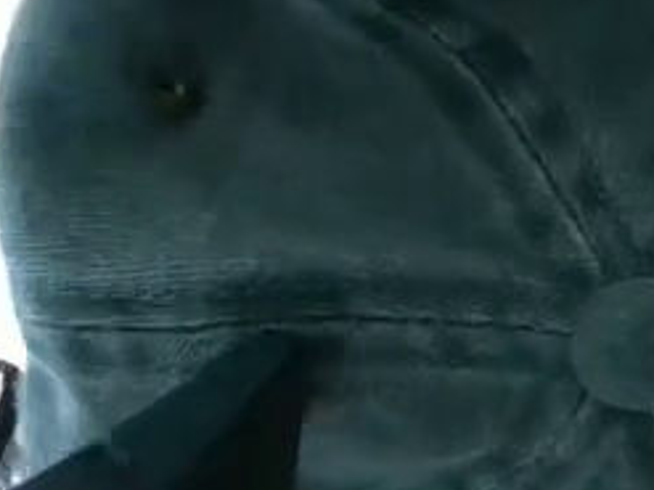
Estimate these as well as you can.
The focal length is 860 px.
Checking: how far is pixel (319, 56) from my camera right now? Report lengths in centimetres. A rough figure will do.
Approximately 11 cm.
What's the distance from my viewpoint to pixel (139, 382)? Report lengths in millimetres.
That's 111 mm.
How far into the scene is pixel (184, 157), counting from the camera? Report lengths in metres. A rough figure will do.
Pixel (184, 157) sits about 0.11 m away.
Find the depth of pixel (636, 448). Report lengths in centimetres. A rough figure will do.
Close to 12 cm.
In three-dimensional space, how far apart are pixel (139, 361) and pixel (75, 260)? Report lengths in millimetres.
The distance is about 15 mm.
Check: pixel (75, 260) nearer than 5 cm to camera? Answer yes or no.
no
